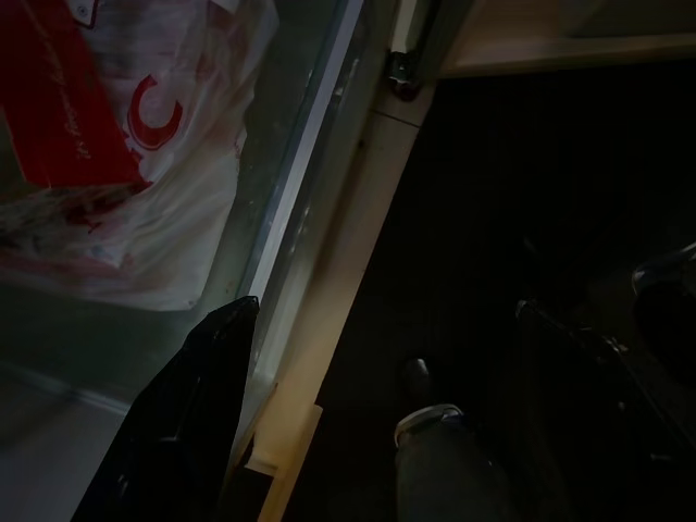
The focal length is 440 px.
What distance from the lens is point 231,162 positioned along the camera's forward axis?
295 millimetres

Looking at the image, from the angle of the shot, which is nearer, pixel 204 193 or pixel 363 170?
pixel 204 193

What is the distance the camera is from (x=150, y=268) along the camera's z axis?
26.8cm

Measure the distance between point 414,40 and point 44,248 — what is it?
413 millimetres

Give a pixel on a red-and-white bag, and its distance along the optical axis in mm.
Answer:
(120,140), 219 mm

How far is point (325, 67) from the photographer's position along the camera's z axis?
12.92 inches

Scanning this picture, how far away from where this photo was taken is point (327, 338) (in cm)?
61.1

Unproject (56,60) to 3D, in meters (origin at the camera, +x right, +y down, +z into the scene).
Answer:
(-0.127, -0.084, 0.191)

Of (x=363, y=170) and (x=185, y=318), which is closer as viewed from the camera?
(x=185, y=318)

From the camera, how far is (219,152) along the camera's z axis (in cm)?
28.4

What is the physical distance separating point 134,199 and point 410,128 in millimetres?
449

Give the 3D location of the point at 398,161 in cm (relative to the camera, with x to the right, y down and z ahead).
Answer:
(6.5, -13.1, 61.5)

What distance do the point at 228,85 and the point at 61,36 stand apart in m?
0.09

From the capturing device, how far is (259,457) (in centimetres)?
59.4

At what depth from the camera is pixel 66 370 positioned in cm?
32.0

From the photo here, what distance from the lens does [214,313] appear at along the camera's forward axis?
101 millimetres

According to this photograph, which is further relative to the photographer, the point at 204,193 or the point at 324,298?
the point at 324,298

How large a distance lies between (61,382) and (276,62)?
0.28 metres
